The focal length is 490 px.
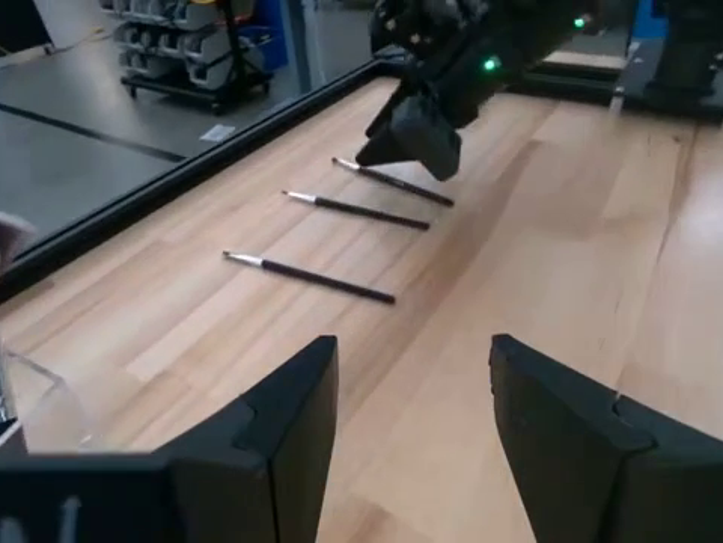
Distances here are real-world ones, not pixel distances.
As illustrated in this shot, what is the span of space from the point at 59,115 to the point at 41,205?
123.3 centimetres

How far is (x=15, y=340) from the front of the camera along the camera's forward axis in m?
0.321

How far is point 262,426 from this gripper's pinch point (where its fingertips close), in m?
0.050

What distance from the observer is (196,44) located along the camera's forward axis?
9.000 feet

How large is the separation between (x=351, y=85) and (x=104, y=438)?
1.686 feet

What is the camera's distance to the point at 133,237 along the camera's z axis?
406mm

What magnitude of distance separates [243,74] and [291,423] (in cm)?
321.4

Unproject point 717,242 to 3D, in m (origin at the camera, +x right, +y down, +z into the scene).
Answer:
(0.255, -0.021, 0.341)

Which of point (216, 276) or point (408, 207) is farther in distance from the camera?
point (408, 207)

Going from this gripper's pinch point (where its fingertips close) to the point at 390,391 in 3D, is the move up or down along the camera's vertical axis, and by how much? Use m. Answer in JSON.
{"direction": "down", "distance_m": 0.045}

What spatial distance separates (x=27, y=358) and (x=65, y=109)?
3.601 m

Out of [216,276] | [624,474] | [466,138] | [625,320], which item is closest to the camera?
[624,474]

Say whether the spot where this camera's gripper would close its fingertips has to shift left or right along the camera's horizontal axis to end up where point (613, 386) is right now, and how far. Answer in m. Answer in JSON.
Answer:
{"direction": "right", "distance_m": 0.122}

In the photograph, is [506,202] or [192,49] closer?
[506,202]

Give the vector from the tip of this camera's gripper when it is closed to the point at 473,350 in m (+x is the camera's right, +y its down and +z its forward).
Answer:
(0.053, 0.026, 0.174)

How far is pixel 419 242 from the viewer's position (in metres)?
0.370

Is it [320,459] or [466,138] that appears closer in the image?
[320,459]

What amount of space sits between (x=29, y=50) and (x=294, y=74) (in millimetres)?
2677

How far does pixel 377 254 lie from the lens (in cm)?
36.2

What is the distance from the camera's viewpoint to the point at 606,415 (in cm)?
6.8

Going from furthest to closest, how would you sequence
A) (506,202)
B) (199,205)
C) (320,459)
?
(199,205), (506,202), (320,459)

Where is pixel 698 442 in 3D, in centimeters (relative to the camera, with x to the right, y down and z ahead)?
(4.3, 2.2, 6.0)

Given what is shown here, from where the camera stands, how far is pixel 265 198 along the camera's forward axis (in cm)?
44.0

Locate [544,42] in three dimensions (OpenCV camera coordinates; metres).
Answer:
(0.122, -0.152, 0.321)

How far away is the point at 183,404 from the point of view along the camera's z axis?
27.0 cm

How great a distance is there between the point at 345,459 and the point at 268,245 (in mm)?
195

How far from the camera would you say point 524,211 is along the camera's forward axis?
39.0 cm
